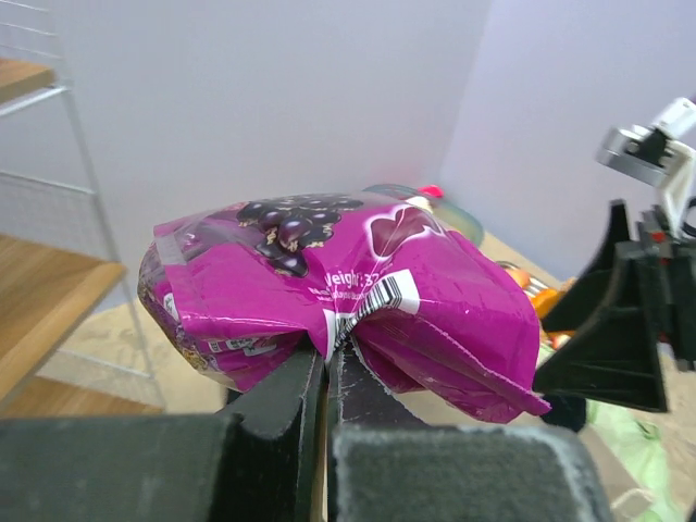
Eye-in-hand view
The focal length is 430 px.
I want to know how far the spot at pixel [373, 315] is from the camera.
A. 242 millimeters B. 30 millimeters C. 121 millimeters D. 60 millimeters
C. 121 millimeters
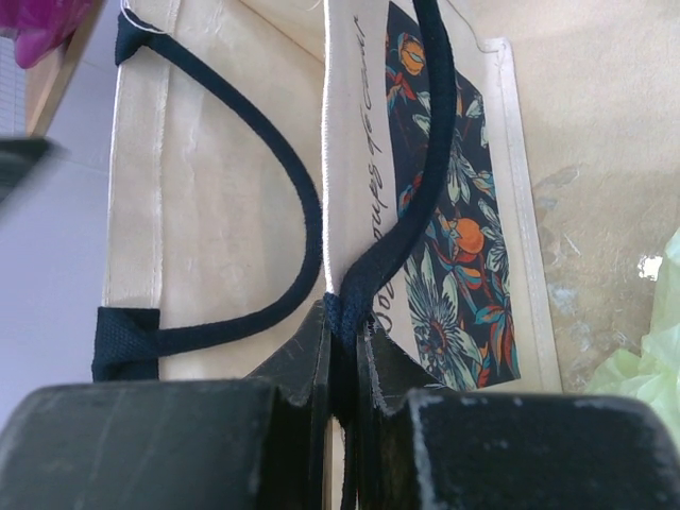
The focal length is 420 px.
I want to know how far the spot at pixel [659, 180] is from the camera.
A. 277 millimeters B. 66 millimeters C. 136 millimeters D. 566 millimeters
A. 277 millimeters
